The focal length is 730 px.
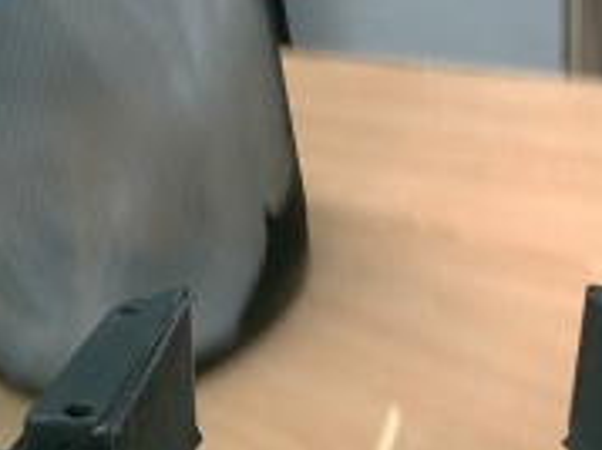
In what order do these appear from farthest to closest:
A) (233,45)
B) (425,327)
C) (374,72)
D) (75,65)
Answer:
1. (374,72)
2. (425,327)
3. (233,45)
4. (75,65)

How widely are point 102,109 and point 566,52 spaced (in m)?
1.527

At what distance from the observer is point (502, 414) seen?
0.936ft

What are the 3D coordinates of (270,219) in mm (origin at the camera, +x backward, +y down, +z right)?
(-352, -2, -14)

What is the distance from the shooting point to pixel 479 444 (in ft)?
0.905

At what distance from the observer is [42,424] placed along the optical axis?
0.069 m

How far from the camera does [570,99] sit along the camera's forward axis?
482mm

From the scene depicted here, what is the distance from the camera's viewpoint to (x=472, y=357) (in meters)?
0.315

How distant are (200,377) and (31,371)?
7.6cm

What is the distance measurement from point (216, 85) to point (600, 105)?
27.9 cm

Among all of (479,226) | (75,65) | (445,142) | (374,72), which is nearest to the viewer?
(75,65)

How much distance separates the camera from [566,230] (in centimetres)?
37.3

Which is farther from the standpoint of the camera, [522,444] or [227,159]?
[227,159]

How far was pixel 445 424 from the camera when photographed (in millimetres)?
288

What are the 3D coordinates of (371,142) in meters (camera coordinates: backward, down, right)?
(-0.493, -0.054, 0.048)

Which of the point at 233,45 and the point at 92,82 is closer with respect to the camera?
the point at 92,82

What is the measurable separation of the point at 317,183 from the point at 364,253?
86mm

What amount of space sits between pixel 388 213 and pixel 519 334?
12.4 cm

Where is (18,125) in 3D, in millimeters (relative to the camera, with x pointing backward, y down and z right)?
(-259, -34, -97)

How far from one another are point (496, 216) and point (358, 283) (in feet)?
0.284

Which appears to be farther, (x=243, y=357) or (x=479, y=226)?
(x=479, y=226)

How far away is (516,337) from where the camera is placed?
0.319 meters

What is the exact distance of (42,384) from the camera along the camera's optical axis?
13.20 inches
